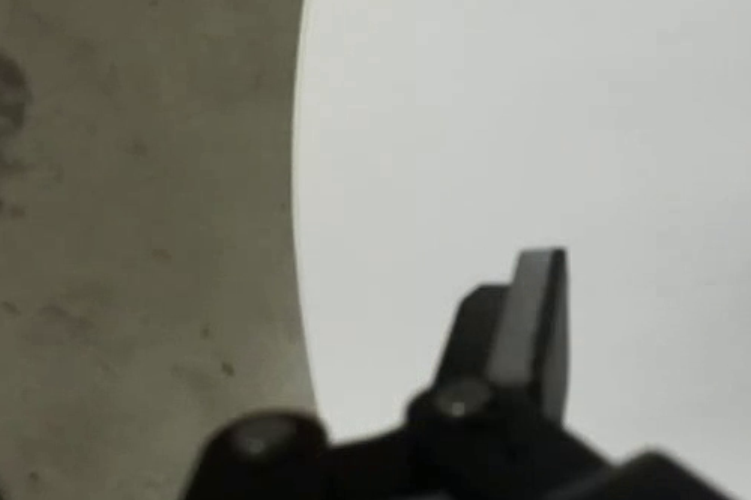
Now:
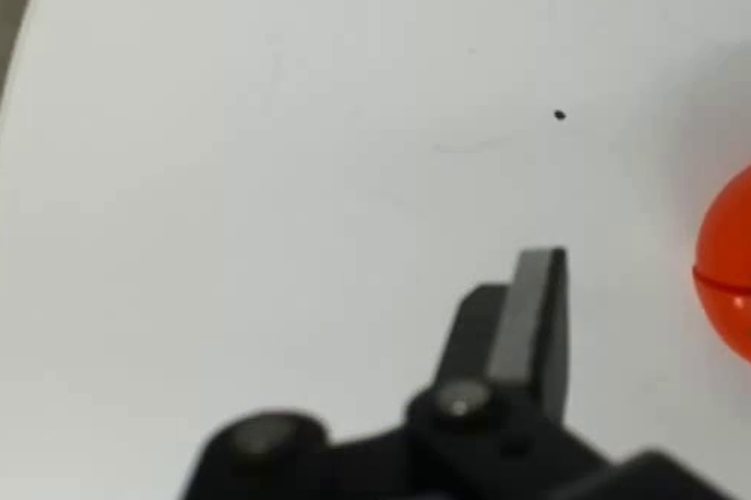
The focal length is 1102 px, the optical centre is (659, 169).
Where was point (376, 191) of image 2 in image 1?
[612, 80]
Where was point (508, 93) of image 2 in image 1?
out of view
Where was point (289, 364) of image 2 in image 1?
[556, 238]
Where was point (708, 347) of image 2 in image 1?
out of view
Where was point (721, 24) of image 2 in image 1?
out of view
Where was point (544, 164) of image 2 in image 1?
out of view
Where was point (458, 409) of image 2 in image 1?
on the gripper
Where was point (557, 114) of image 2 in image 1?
out of view
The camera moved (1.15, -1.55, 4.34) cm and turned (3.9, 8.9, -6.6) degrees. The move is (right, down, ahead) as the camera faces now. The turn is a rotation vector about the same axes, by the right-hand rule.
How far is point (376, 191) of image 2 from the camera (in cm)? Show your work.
In image 1: (612, 80)
Lens distortion: small
With the camera's turn undone = (612, 80) rotated by (-3.9, -8.9, 6.6) degrees = (445, 139)
Shift in x = 445 − 376 = 69 px
Pixels from centre = 445 − 659 = -214 px
Depth = (focal length × move right − pixels from centre × move ahead) / shift = (1102 × 1.15 − (-214) × 4.34) / 69 = (1267.3 − (-928.76)) / 69 = 2196.06 / 69 = 31.8 cm
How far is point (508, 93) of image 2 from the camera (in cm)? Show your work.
In image 1: out of view, so can't triangulate
Depth by eye ≈ 30.1 cm
